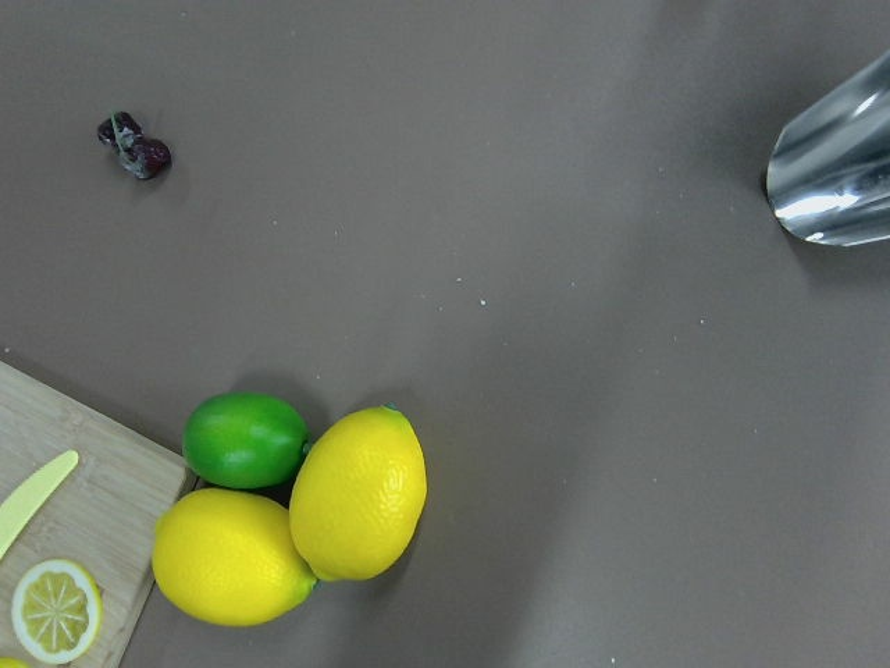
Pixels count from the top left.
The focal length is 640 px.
Q1. width of the lime at column 245, row 439? Measure in inches. Format: JSON
A1. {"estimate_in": 2.5}

Q2. How far from the camera would you say the lime at column 245, row 439 is? Measure in inches. Format: JSON
A2. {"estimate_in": 13.3}

